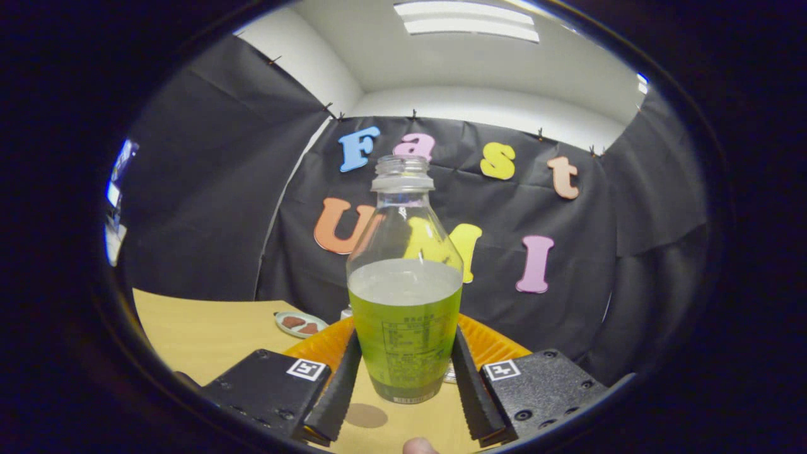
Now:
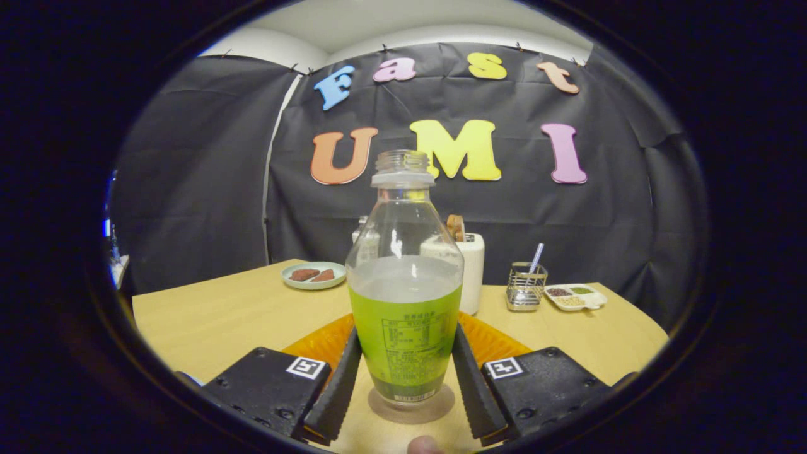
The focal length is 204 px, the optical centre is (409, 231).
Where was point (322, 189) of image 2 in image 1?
[320, 252]
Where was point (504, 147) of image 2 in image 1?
[483, 255]
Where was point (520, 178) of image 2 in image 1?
[487, 284]
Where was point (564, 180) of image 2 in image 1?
[526, 289]
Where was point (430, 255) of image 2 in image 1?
moved
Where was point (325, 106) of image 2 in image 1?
[343, 167]
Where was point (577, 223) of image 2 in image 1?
[526, 323]
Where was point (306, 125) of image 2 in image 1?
[321, 180]
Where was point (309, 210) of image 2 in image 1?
[304, 266]
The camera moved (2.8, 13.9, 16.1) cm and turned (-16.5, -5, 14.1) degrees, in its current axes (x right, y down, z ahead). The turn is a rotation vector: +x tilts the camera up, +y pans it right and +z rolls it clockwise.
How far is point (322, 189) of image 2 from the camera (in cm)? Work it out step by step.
Same point in image 1: (320, 252)
Lens distortion: too large to triangulate
Estimated depth ≈ 77.0 cm
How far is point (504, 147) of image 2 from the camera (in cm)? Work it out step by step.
Same point in image 1: (483, 255)
Lens distortion: too large to triangulate
Estimated depth ≈ 60.5 cm
